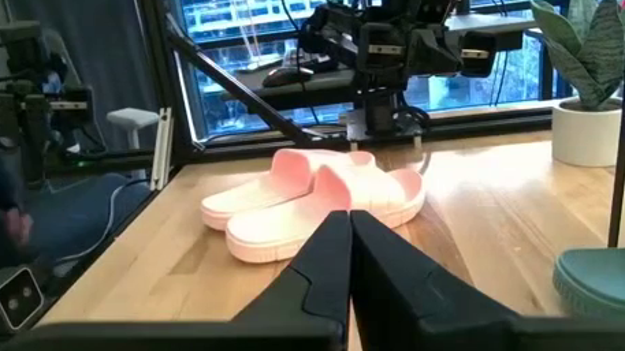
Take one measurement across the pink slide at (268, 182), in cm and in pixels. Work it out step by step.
Physical size ≈ 20.1 cm
Edges: (201, 210), (340, 153)
Apparent size = √((340 - 201)² + (210 - 153)²) = 150 px
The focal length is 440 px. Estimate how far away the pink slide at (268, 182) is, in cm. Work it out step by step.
Depth = focal length × physical size / apparent size = 440 × 20.1 / 150 = 59.0 cm
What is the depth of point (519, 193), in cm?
53.5
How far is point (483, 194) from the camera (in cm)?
54.3
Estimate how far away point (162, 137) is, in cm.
74.6
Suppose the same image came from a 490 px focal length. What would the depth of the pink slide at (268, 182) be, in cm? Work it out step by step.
Depth = focal length × physical size / apparent size = 490 × 20.1 / 150 = 65.7 cm
